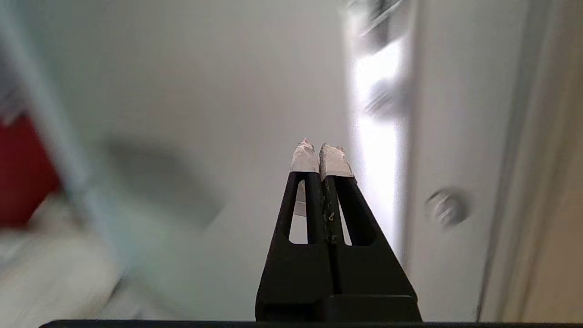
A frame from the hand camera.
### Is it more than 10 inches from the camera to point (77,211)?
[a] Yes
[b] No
[a] Yes

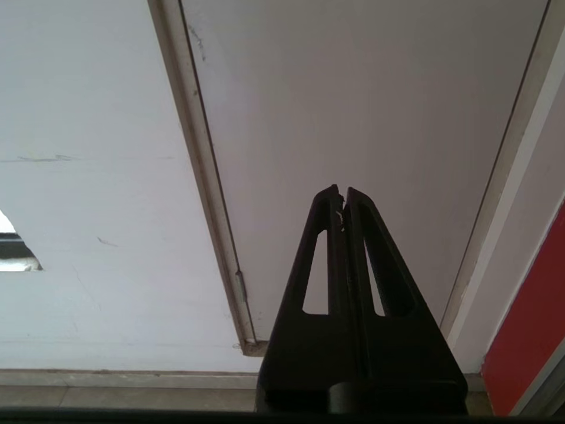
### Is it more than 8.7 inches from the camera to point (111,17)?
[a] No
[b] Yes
[b] Yes

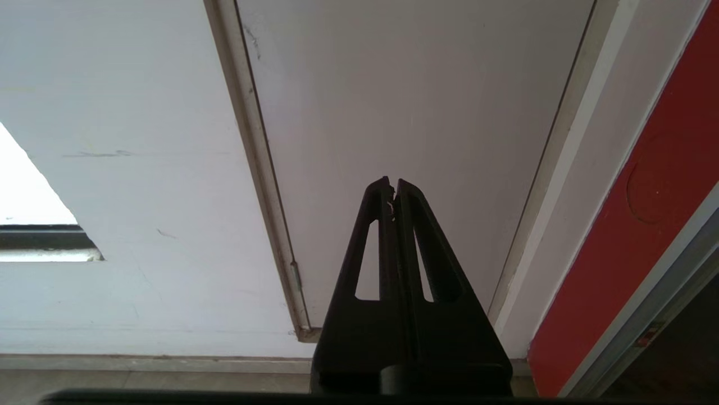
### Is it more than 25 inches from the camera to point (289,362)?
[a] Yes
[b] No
[a] Yes

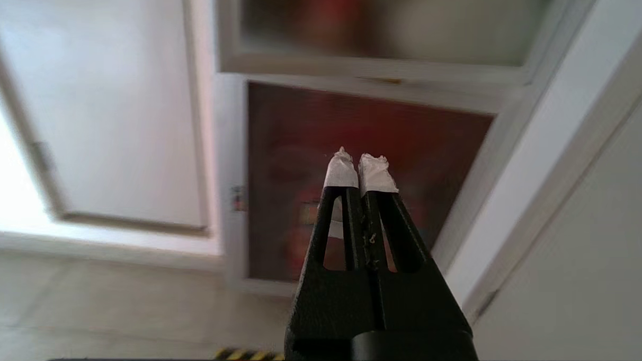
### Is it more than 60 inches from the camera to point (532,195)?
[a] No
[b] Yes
[a] No

